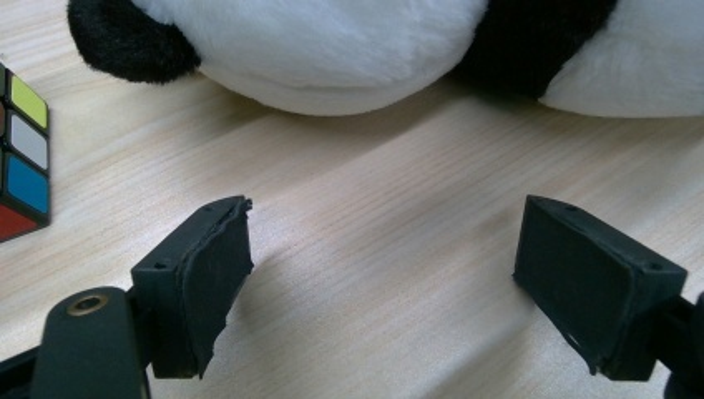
**Question:** Of the spot at pixel (339, 253) and the spot at pixel (583, 19), which has the smaller depth? Answer in JSON.
**Answer:** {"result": "spot at pixel (583, 19)"}

**Question:** What depth would a depth sensor at the camera report for the panda at (349, 50) (meters)? Answer in JSON.
**Answer:** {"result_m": 0.081}

**Question:** Judging by depth only, is the spot at pixel (497, 260) nearer to the viewer than the spot at pixel (611, 15)? Answer in JSON.
**Answer:** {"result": false}

**Question:** If I'm looking through this camera, how far away is the spot at pixel (417, 157) (meters)? Answer in JSON.
**Answer:** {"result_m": 0.124}

**Question:** distance camera the spot at pixel (646, 313)
Give it in meters. Answer in JSON.
**Answer:** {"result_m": 0.061}

**Question:** How far does the spot at pixel (200, 273) lie from the point of view of this shot (meters)? Answer in JSON.
**Answer:** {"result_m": 0.068}

**Question:** How far does the spot at pixel (646, 313) sit from the panda at (349, 50) (meters)? Answer in JSON.
**Answer:** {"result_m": 0.076}

